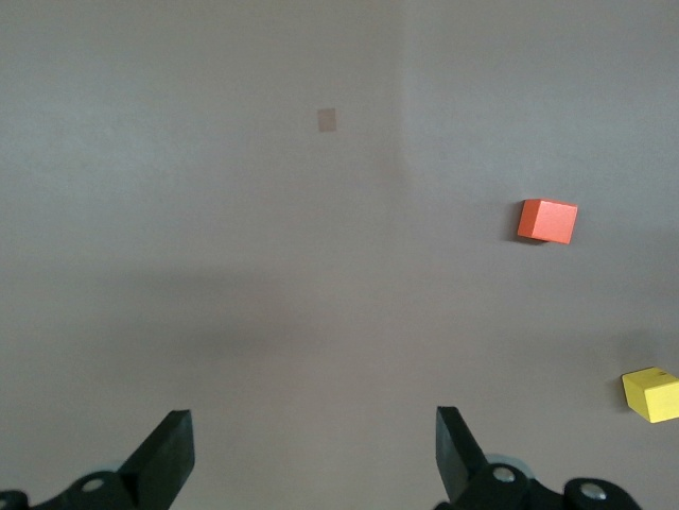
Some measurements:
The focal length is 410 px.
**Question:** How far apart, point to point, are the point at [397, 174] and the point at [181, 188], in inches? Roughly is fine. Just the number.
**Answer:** 11

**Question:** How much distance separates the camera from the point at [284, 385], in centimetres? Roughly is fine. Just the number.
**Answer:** 59

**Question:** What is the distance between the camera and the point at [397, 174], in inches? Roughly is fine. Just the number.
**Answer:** 22

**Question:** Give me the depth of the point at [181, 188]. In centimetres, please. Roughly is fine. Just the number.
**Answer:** 56

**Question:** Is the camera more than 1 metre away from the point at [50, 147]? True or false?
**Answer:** false

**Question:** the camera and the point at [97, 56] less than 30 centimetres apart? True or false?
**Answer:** false

